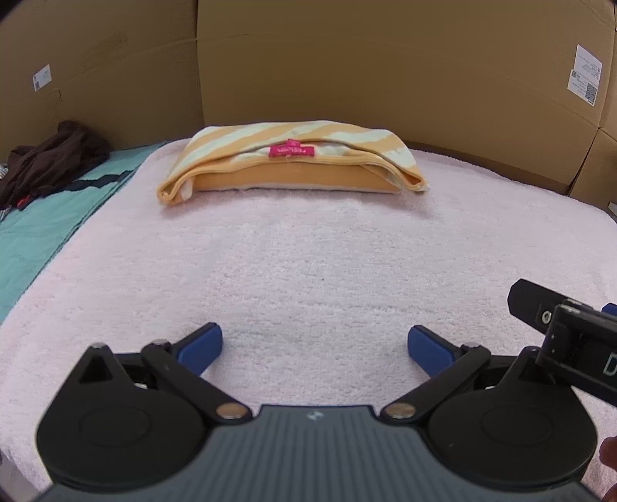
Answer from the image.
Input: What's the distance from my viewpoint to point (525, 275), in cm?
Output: 21.0 centimetres
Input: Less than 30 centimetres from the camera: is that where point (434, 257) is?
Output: Yes
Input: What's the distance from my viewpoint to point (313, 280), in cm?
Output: 20.1 centimetres
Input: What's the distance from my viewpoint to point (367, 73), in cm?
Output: 33.0 centimetres
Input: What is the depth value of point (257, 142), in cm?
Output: 28.1 centimetres
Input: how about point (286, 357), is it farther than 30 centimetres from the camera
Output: No
